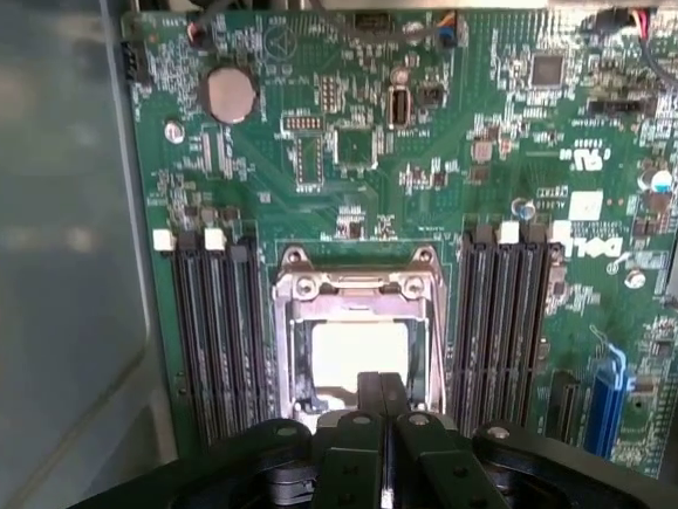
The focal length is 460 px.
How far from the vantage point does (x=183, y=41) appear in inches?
6.87

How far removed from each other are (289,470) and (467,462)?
36mm

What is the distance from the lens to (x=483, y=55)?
174 mm

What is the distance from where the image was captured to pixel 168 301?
20.4 cm

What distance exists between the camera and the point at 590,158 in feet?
0.605

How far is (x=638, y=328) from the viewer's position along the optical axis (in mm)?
206

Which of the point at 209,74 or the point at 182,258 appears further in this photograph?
the point at 182,258

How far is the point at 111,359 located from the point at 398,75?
0.491ft

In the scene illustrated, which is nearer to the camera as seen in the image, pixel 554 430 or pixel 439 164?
pixel 439 164

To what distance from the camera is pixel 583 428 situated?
0.223 meters

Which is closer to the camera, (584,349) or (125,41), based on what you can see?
(125,41)

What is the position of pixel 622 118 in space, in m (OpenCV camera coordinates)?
(0.111, -0.053, 0.179)

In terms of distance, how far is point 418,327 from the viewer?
20.2 cm

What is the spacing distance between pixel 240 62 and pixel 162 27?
3.2cm

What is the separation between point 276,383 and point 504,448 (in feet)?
0.450

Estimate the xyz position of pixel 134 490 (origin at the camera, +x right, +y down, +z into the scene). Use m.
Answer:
(-0.036, 0.041, 0.080)

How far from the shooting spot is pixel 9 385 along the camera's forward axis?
4.67 inches
